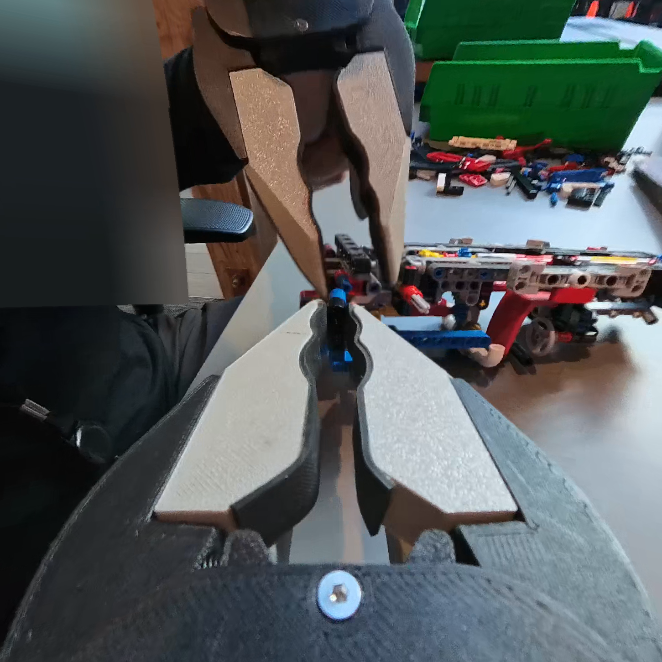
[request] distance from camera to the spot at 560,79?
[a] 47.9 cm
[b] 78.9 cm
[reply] a
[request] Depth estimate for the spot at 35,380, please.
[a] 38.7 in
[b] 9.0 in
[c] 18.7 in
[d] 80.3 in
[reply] b
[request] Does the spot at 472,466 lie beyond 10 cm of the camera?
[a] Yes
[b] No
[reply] b
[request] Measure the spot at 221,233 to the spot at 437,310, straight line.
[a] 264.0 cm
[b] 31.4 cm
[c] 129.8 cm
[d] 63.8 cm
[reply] b
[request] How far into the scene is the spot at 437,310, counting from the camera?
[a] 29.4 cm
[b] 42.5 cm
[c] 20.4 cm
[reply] c
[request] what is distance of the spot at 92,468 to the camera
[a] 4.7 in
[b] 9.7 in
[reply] b
